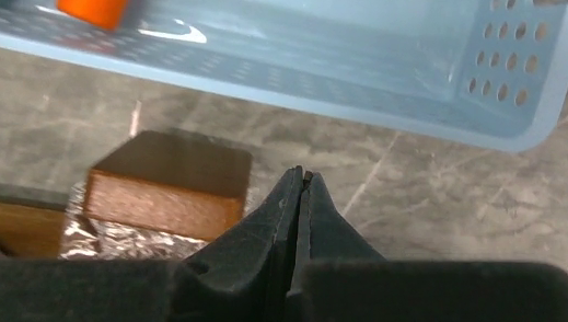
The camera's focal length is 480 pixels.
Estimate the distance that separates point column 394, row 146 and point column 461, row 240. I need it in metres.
approx. 0.076 m
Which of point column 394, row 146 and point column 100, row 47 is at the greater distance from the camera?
point column 394, row 146
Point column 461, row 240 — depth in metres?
approx. 0.294 m
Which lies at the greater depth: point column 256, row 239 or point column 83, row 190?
point column 83, row 190
